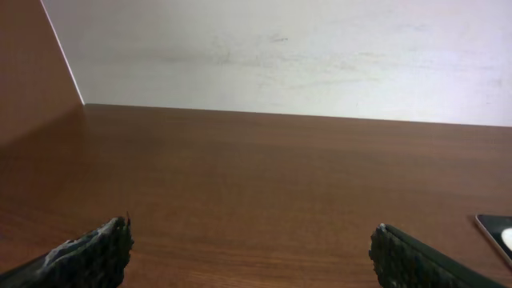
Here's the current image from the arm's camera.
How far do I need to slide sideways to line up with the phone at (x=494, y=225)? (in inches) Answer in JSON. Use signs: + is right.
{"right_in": 11.7}
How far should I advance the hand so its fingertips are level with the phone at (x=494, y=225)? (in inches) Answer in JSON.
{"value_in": 6.8}
